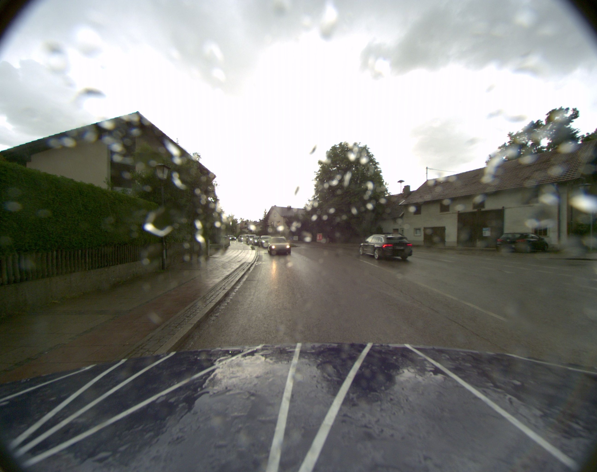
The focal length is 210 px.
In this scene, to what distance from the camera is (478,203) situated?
20654mm

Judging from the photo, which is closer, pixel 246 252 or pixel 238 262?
pixel 238 262

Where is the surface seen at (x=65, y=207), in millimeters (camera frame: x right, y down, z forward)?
(-5150, -688, 4617)

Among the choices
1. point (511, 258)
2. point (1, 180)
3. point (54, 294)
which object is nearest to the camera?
point (1, 180)

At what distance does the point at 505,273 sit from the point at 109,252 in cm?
1345

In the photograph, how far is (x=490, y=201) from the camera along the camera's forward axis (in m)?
19.7

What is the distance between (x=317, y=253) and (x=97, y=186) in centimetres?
1958

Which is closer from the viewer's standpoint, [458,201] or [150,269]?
[150,269]

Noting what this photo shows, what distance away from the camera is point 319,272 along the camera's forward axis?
9224 mm

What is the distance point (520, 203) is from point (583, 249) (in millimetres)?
5050

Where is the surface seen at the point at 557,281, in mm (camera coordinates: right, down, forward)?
(8139, 1376, 6628)

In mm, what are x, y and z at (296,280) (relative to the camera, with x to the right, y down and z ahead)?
(-119, 1559, 7751)

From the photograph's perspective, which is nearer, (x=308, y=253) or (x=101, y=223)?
(x=101, y=223)

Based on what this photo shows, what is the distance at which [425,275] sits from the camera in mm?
8160

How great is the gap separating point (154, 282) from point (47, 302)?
8.47 ft

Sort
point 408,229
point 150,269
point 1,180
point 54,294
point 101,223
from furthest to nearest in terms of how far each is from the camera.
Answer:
point 408,229, point 150,269, point 101,223, point 54,294, point 1,180

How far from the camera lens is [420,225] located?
25645 millimetres

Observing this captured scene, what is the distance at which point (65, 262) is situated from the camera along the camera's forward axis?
469 cm

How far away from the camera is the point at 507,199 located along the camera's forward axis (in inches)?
734

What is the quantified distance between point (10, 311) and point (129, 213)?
3493 mm

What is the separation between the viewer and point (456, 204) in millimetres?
22211

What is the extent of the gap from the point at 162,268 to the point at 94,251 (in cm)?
292

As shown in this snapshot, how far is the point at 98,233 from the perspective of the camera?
5400 mm
